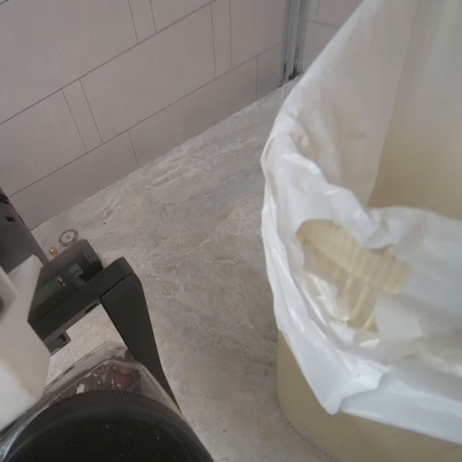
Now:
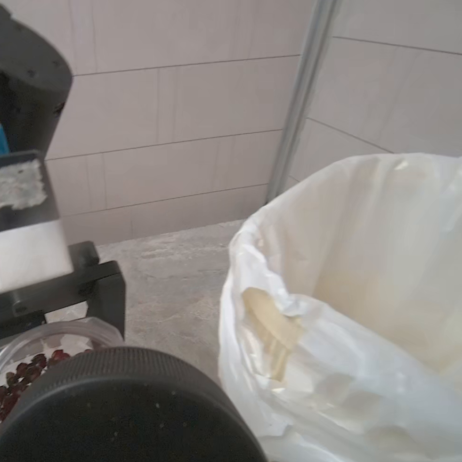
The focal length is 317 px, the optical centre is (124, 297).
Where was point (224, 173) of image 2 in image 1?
[226, 48]
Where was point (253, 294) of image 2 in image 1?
[312, 227]
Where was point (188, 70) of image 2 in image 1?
out of view
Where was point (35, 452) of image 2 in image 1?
moved
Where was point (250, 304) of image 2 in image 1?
[308, 238]
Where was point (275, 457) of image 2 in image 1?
[372, 413]
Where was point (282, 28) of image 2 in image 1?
out of view
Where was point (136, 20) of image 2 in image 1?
out of view
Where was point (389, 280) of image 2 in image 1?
out of view
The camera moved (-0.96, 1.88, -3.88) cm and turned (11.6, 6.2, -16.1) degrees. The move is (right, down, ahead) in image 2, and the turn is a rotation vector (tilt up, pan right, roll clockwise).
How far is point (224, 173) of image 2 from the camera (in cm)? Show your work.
Same point in image 1: (226, 48)
Lens distortion: small, but non-square pixels can throw off triangulation
Depth by eye ≈ 76.3 cm
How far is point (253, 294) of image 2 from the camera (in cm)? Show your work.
Same point in image 1: (312, 227)
Lens distortion: small, but non-square pixels can throw off triangulation
Depth by eye ≈ 15.9 cm
